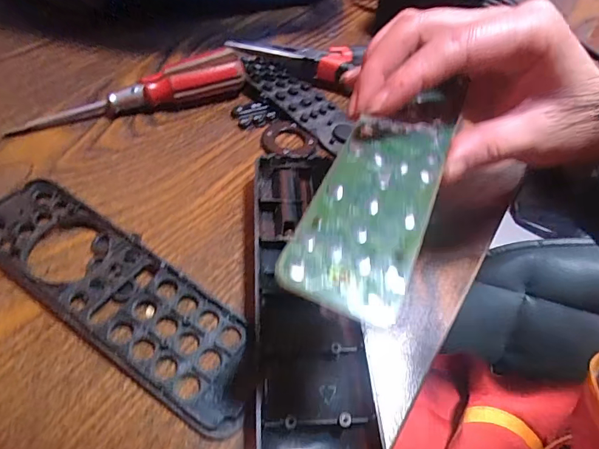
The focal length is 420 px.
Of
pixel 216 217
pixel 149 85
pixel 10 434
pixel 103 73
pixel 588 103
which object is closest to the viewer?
pixel 10 434

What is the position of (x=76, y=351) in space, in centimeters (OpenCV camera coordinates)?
(-8.9, 5.1, 16.9)

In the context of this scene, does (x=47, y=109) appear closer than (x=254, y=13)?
Yes

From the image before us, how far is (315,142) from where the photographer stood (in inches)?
10.19

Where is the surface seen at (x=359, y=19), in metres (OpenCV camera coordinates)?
(0.052, -0.178, 0.366)

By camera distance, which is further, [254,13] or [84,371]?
[254,13]

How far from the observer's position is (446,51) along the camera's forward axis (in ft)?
0.509

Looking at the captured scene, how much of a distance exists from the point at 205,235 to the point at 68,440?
10.1 cm

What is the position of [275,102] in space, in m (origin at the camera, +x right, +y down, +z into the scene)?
(-0.015, -0.078, 0.271)

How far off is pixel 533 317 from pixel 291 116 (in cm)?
35.8

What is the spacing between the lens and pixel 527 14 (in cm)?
16.2

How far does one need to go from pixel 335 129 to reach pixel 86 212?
151mm

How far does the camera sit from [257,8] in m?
0.345

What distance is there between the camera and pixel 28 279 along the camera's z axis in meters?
0.178

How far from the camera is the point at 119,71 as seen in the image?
28.5 cm

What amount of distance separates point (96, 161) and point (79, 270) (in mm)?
73

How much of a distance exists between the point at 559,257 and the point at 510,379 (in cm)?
14.2

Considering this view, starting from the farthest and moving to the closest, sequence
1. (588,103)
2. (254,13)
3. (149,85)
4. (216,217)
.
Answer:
(254,13)
(149,85)
(216,217)
(588,103)

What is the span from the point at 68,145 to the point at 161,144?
0.050 m

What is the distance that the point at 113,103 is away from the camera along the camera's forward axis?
250 millimetres

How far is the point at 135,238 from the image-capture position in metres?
0.198

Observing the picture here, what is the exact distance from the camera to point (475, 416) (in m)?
0.291

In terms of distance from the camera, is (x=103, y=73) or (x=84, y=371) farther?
(x=103, y=73)
